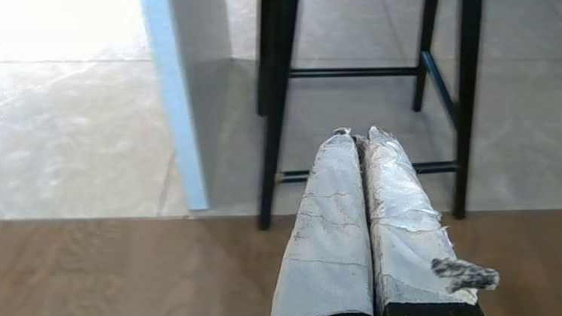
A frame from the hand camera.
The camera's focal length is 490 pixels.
<question>camera to the spot at pixel column 508, row 189 distance pls</question>
<answer>101.4 centimetres</answer>
<question>For this image, determine the depth of the spot at pixel column 209, row 203.</question>
<answer>98.7 centimetres</answer>
<question>Tell me how far into the scene the spot at pixel column 237, row 194 sits, measured from the camera.</question>
<answer>102.1 centimetres</answer>
<question>i need the depth for the spot at pixel column 440, row 174</question>
<answer>105.4 centimetres</answer>
